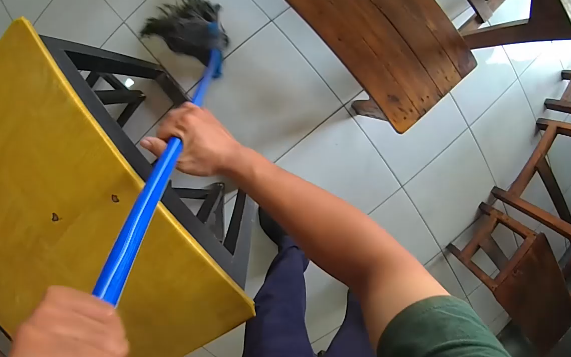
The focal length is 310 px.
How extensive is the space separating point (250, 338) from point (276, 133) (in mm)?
696

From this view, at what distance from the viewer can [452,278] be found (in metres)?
1.318

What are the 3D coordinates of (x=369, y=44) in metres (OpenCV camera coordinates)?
(0.198, -0.312, 0.650)

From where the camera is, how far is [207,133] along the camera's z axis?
38.7 centimetres

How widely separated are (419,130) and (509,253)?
983mm

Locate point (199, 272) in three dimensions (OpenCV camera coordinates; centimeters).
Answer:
(-11.8, 13.0, 40.0)

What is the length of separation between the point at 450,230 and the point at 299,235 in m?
1.218

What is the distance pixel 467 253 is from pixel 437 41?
36.72 inches

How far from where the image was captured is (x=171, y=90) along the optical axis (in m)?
1.010

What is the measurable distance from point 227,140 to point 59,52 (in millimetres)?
349

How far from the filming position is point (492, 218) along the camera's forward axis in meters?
1.124

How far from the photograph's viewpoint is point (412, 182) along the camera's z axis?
3.963 ft

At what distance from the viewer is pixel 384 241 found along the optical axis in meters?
0.323

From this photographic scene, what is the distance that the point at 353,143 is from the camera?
1149 millimetres

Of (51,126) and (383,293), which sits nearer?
(383,293)

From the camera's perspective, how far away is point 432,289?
279 millimetres

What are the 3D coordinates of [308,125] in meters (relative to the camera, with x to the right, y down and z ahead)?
(0.083, -0.192, 1.117)

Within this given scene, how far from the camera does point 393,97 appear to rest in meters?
0.688

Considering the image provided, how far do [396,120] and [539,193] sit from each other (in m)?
0.966
